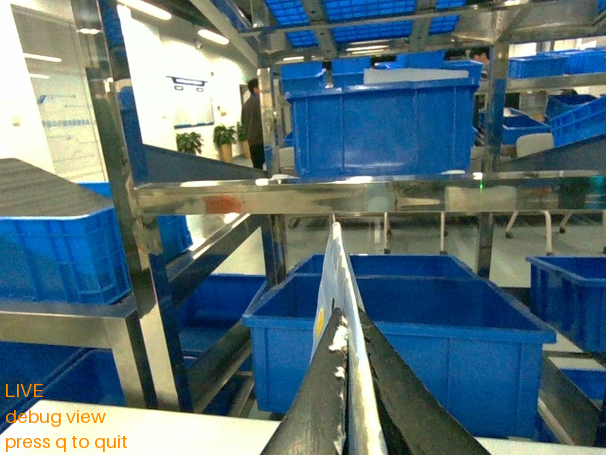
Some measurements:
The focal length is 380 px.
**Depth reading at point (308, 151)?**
Approx. 758 mm.

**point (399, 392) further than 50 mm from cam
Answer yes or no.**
Yes.

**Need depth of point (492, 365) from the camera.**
Approx. 565 mm.

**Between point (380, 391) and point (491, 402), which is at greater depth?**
Point (491, 402).

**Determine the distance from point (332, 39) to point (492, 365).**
Approx. 803 mm.

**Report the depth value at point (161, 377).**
Approx. 601 mm.

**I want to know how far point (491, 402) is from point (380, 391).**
Approx. 608 mm.

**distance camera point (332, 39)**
Approx. 940 mm.

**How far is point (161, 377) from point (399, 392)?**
Approx. 621 mm.

